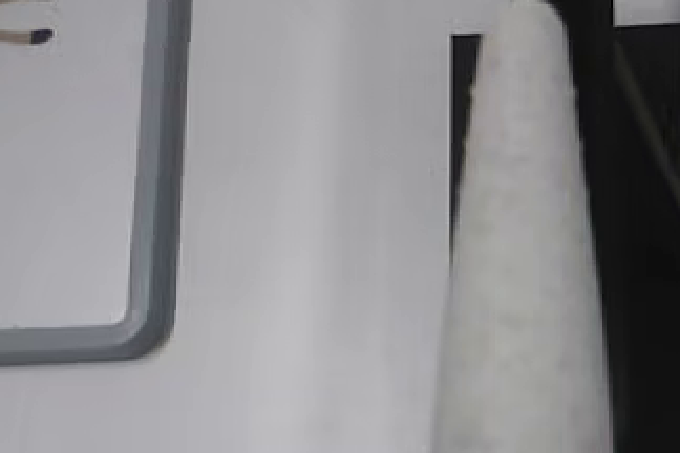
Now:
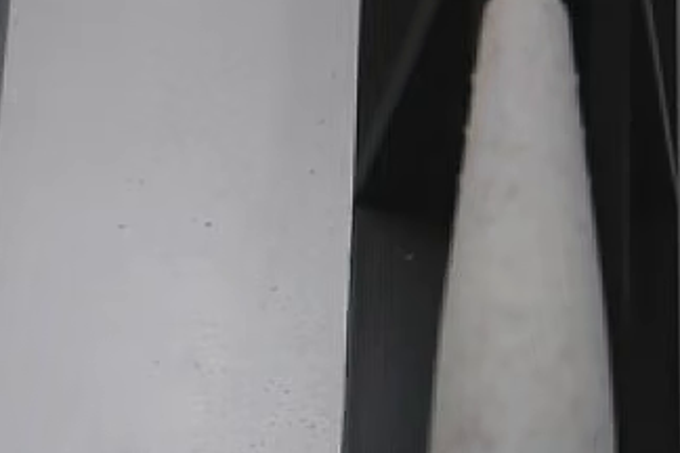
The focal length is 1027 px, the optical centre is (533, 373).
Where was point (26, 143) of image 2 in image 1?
[198, 258]
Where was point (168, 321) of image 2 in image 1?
[309, 386]
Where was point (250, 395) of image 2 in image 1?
[374, 439]
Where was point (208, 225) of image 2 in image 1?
[336, 309]
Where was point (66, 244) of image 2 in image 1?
[230, 332]
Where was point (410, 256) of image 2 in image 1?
hidden
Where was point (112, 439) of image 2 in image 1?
out of view
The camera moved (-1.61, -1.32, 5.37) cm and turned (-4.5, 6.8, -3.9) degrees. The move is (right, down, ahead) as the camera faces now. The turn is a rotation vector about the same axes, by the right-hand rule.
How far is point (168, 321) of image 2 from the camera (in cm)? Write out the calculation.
Match in image 1: (309, 386)
Lens distortion: small
Without the rotation = (309, 386) rotated by (4.5, -6.8, 3.9) degrees = (179, 284)
Shift in y = 284 - 321 = -37 px
Pixels from centre = 284 - 373 = -89 px
Depth = (focal length * move down - pixels from centre * move ahead) / shift = (1027 * (-1.32) - (-89) * 5.37) / (-37) = (-1355.64 - (-477.93)) / (-37) = -877.71 / (-37) = 23.7 cm
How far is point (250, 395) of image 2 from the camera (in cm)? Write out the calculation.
Match in image 1: (374, 439)
Lens distortion: small
Without the rotation = (374, 439) rotated by (4.5, -6.8, 3.9) degrees = (245, 343)
Shift in y = 343 - 395 = -52 px
Pixels from centre = 343 - 373 = -30 px
Depth = (focal length * move down - pixels from centre * move ahead) / shift = (1027 * (-1.32) - (-30) * 5.37) / (-52) = (-1355.64 - (-161.1)) / (-52) = -1194.54 / (-52) = 23.0 cm
